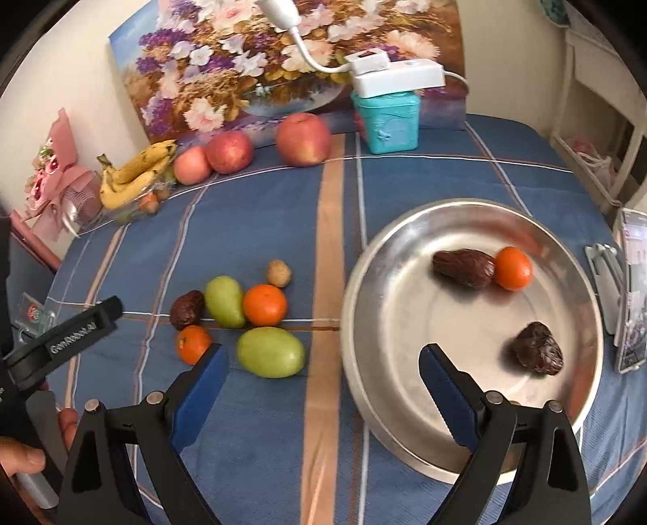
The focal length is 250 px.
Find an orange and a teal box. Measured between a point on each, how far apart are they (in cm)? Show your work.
Orange: at (263, 303), depth ~ 19.1 cm
Teal box: at (387, 121), depth ~ 25.6 cm
Difference across the image ~ 25.0 cm
Depth difference = 25.6 - 19.1 = 6.5 cm
Total distance = sqrt(difference across the image**2 + depth difference**2) = sqrt(25.0**2 + 6.5**2) = 25.8 cm
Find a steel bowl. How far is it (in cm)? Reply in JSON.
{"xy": [400, 307], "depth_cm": 19.1}
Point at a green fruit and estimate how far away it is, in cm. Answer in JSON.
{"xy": [268, 350], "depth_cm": 16.6}
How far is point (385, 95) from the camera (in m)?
0.23
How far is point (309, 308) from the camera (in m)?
0.21
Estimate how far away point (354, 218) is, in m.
0.24
